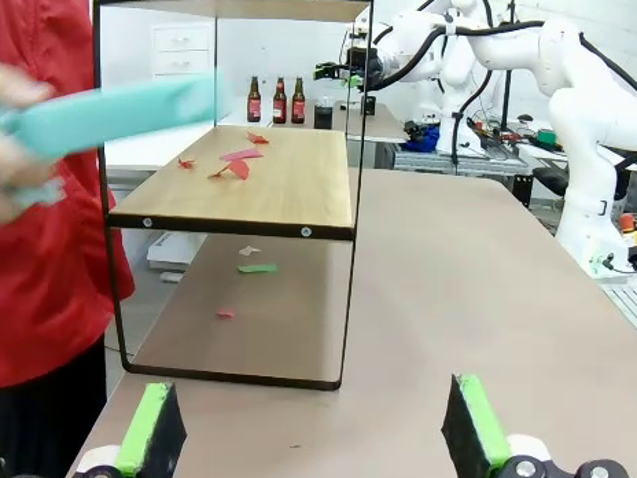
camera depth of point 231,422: 0.395 m.
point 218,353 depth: 0.485 m.
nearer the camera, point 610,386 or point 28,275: Point 610,386.
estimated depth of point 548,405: 0.425 m.
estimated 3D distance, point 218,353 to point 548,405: 0.329 m.
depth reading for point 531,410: 0.421 m.
